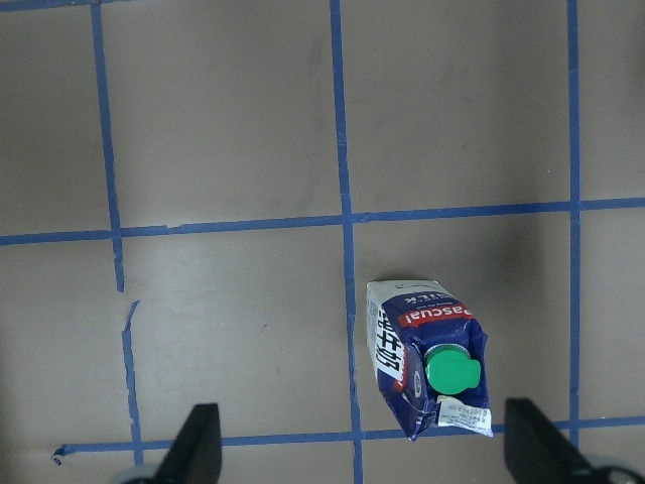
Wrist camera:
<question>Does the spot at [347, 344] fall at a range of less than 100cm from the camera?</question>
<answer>Yes</answer>
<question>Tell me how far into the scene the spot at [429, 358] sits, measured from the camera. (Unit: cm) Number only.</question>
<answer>31.3</answer>
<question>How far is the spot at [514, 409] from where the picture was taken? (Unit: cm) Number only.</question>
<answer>13.8</answer>
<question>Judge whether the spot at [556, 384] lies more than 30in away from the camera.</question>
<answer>No</answer>
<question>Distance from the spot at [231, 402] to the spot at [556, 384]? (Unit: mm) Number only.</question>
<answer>358</answer>
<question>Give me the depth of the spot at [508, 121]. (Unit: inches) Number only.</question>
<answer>18.8</answer>
